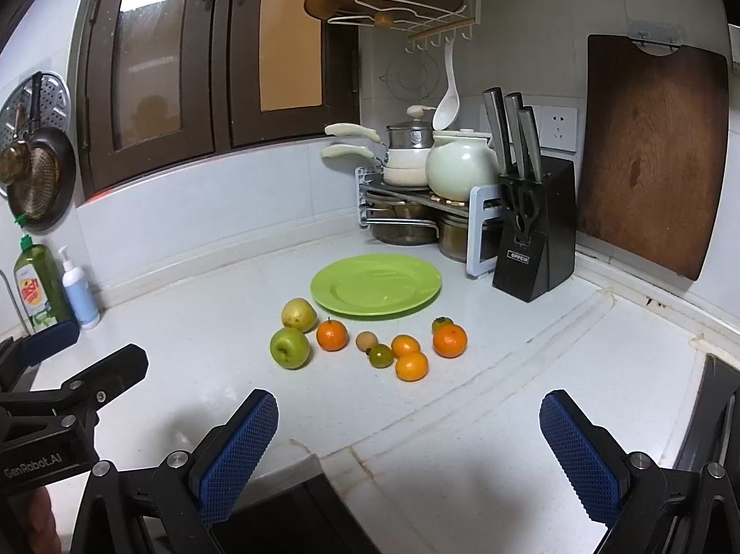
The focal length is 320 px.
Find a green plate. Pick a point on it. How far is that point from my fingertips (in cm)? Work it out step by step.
Where the fingertips would meet: at (411, 383), depth ≈ 12.9 cm
Green plate: at (374, 284), depth ≈ 55.8 cm
Ahead = object depth − fingertip depth = 55.8 − 12.9 = 42.9 cm
Right of the fingertips ≈ -6.2 cm
Down from the fingertips ≈ -5.6 cm
Distance = √(ahead² + right² + down²) = √(42.9² + (-6.2)² + (-5.6)²) = 43.7 cm
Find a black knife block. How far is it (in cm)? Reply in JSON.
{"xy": [532, 268], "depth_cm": 47.9}
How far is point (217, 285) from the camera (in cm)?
57.7
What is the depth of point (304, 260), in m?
0.673
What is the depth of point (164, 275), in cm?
57.4
